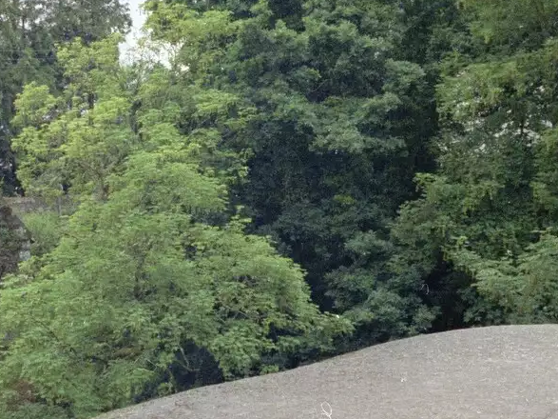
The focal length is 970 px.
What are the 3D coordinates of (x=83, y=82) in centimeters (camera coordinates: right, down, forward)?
(-395, -256, 1933)

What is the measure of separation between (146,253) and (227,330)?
152 cm

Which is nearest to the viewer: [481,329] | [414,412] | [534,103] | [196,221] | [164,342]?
[414,412]

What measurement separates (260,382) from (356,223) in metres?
11.7

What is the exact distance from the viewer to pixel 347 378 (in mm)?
7961

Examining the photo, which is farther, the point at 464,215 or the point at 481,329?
the point at 464,215

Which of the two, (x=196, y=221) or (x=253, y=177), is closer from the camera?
(x=196, y=221)

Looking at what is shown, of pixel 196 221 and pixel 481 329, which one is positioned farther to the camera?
pixel 196 221

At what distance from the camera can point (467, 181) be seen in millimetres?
18042

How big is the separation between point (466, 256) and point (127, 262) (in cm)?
652

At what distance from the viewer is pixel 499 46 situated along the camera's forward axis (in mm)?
18565

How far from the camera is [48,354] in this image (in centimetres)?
1130

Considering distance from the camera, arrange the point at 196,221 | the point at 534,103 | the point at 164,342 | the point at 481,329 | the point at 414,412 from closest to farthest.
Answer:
the point at 414,412 → the point at 481,329 → the point at 164,342 → the point at 196,221 → the point at 534,103

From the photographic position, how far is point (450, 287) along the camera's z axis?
64.2ft

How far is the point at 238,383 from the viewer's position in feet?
27.1

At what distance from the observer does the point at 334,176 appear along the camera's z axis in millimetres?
20094

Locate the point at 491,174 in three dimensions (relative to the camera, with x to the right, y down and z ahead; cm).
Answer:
(364, -57, 1767)

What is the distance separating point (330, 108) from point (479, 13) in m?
3.16

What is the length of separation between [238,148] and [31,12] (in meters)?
30.6

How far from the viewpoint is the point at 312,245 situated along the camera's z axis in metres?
20.0

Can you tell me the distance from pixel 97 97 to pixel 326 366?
42.2 feet

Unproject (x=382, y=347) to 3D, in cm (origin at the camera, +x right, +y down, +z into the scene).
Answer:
(95, 129, 921)

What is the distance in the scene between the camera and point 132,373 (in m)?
11.3
